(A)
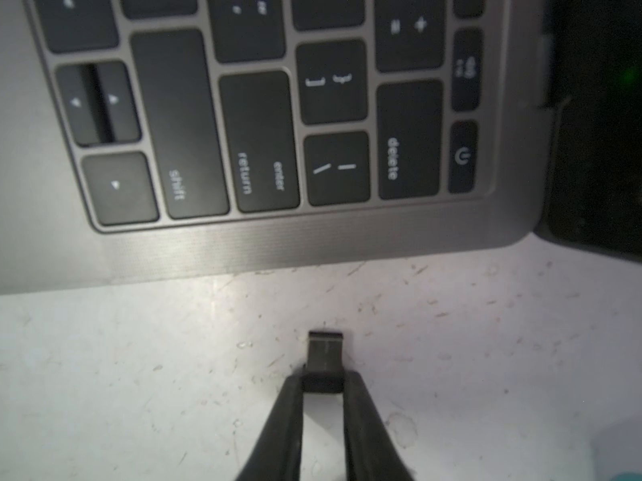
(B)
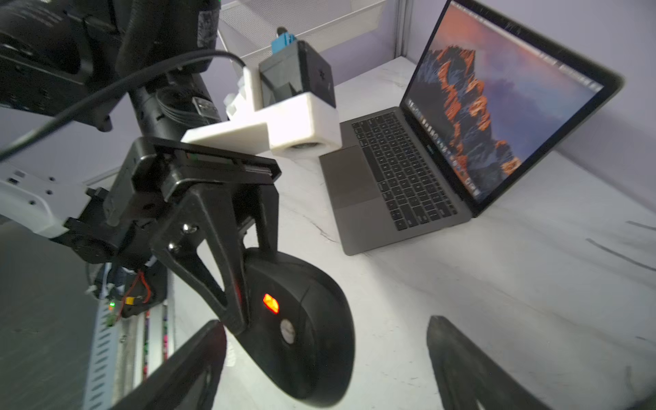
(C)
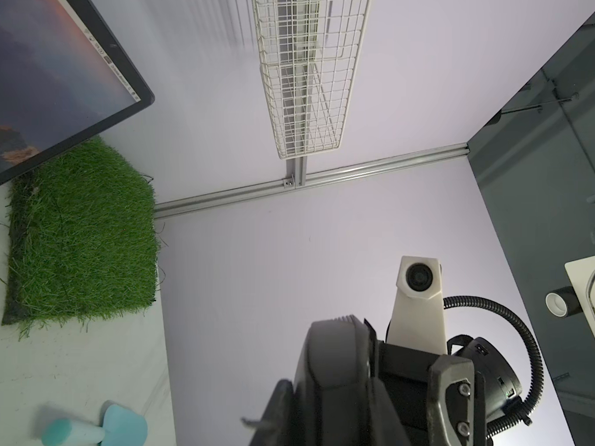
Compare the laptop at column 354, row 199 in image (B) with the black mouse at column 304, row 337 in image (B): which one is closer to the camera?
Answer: the black mouse
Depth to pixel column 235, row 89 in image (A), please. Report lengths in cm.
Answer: 6.5 cm
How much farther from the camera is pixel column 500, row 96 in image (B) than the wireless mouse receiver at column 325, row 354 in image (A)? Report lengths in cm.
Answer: 22.7 cm
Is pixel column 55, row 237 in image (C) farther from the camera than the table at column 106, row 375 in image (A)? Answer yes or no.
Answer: yes
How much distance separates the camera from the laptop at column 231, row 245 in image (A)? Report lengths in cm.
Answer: 7.5 cm
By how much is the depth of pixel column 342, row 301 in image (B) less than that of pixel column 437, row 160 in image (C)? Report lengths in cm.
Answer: 78.7 cm
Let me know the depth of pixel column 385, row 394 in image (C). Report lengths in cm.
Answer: 8.9 cm
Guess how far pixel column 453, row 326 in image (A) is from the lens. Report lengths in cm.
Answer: 9.4 cm
